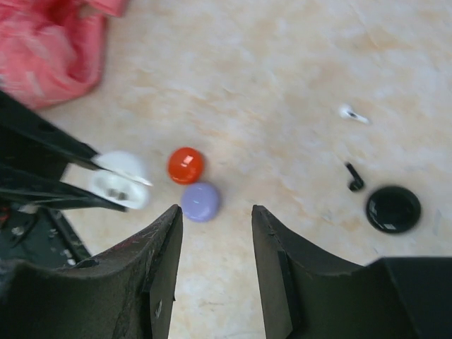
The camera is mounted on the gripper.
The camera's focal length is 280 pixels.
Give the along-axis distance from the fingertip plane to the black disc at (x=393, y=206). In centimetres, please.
6.4 cm ahead.
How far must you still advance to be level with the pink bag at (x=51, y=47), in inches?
Estimated 11.9 in.
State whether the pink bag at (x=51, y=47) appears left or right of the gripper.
I'm going with left.
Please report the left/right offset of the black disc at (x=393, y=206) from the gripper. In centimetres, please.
Close to 16.6 cm right.
